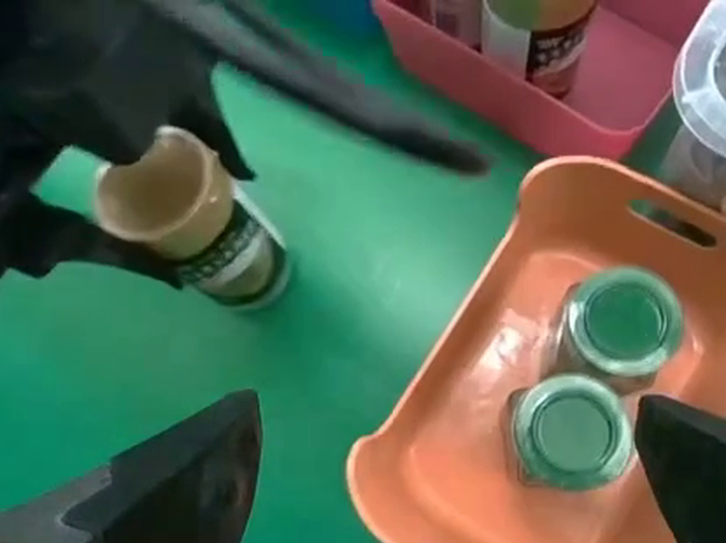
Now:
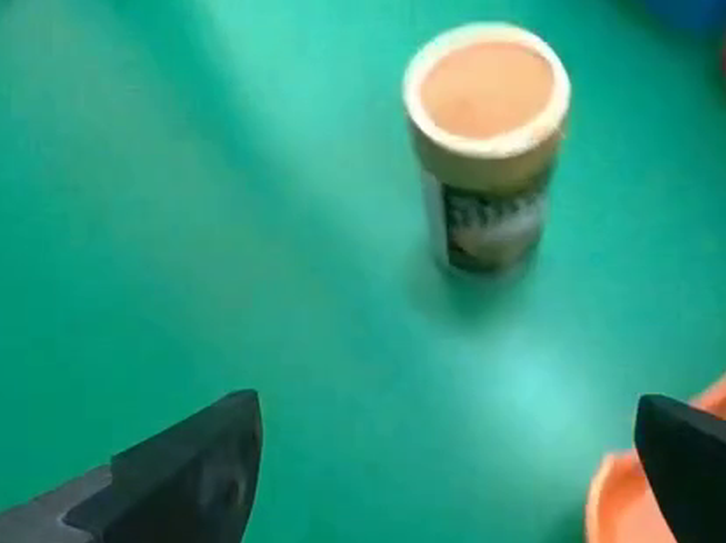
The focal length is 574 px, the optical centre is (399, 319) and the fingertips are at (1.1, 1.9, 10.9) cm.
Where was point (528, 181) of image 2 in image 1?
[223, 233]
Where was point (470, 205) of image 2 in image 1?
[190, 269]
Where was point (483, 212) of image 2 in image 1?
[201, 270]
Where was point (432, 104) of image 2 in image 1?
[113, 216]
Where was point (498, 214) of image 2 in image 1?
[214, 267]
